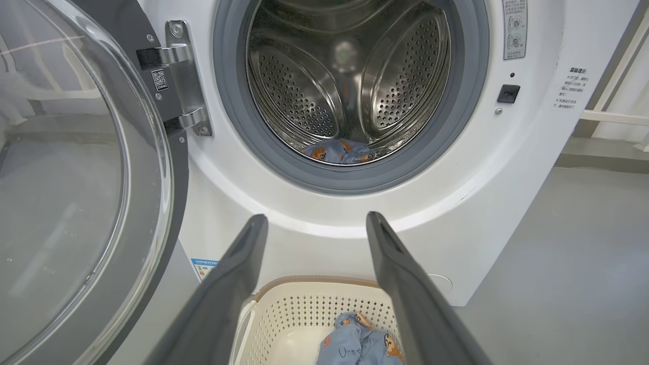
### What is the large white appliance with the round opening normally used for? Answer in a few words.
Washing clothes

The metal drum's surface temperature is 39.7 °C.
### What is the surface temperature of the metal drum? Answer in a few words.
39.7 °C

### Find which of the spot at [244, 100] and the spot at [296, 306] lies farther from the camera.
spot at [296, 306]

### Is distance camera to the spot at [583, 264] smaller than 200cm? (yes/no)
yes

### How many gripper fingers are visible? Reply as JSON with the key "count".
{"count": 2}

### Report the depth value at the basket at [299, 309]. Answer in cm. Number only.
48.0

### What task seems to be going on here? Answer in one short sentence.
The gripper seems to be moving laundry between the basket and the washing machine.

